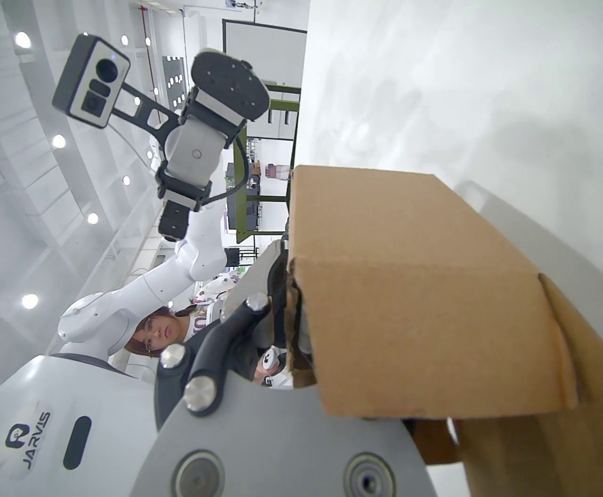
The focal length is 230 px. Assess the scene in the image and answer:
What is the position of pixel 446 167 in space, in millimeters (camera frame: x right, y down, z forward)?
(104, -47, 149)

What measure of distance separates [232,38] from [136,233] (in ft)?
19.107

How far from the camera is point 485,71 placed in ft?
0.380

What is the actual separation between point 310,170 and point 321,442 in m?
0.113

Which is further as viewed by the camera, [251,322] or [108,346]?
[108,346]

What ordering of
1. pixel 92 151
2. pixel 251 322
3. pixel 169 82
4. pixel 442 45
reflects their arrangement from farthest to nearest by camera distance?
pixel 169 82, pixel 92 151, pixel 442 45, pixel 251 322

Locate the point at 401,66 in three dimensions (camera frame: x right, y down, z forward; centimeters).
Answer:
(9.1, -14.5, 18.4)

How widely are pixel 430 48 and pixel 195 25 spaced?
6838mm

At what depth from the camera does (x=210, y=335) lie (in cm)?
7.1

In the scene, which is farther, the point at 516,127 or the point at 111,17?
the point at 111,17

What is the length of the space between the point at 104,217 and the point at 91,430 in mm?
5797

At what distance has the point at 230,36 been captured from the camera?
1219 mm

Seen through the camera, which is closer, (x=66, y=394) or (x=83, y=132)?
(x=66, y=394)

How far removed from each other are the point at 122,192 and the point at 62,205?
143.0 cm

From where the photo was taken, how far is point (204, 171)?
0.691ft

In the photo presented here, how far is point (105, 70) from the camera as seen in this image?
0.164 m

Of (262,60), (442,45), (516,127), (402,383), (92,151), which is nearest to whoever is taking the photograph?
(402,383)

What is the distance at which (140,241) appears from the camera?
5.586 metres

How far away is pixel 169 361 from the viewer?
0.216ft

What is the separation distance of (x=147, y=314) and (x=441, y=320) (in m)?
0.647

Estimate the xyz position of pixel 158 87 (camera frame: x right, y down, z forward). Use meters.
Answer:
(-3.636, -3.951, 5.754)

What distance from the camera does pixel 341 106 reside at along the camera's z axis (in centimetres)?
30.2

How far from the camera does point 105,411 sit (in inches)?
12.86
